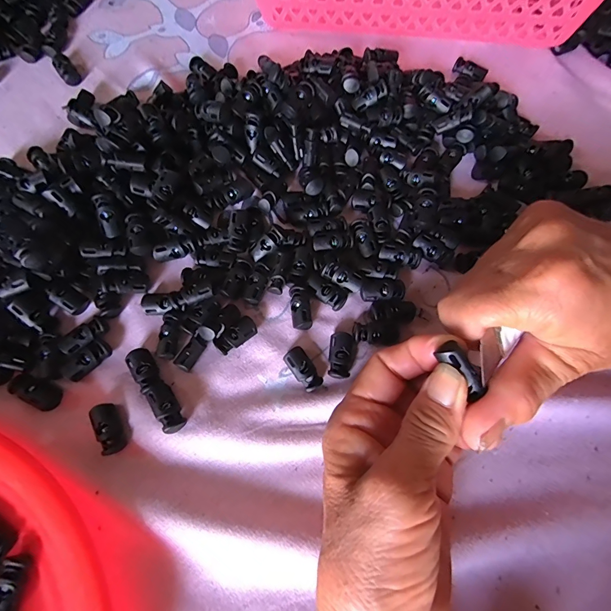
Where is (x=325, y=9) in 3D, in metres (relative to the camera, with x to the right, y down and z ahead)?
(0.016, -0.238, 0.288)

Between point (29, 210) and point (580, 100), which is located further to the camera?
point (580, 100)

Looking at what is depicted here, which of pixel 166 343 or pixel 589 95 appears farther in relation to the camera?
pixel 589 95

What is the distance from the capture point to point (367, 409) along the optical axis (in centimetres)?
17.6

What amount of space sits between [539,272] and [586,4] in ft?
0.824

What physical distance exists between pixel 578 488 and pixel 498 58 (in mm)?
325

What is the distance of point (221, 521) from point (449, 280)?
0.201 meters

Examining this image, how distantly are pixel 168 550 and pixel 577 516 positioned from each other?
21.9 centimetres

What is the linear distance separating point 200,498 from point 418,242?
205mm

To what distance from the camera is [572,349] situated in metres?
0.154

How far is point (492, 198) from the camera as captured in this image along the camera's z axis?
25.7 centimetres

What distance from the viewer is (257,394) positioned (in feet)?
0.706

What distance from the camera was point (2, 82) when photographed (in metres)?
0.285

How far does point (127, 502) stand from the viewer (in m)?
0.184

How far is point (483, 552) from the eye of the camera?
0.185 meters

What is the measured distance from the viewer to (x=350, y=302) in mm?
236

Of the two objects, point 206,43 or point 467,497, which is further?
point 206,43

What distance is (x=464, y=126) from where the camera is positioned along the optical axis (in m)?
0.265

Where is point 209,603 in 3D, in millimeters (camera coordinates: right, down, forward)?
(-49, 151, 178)

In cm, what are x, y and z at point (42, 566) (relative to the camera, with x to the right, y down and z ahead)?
(-13.3, 13.2, 17.6)

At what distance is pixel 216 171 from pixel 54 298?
0.132 meters

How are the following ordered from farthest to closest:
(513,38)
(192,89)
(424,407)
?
(513,38) > (192,89) > (424,407)

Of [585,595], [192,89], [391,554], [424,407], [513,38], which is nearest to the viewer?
[391,554]
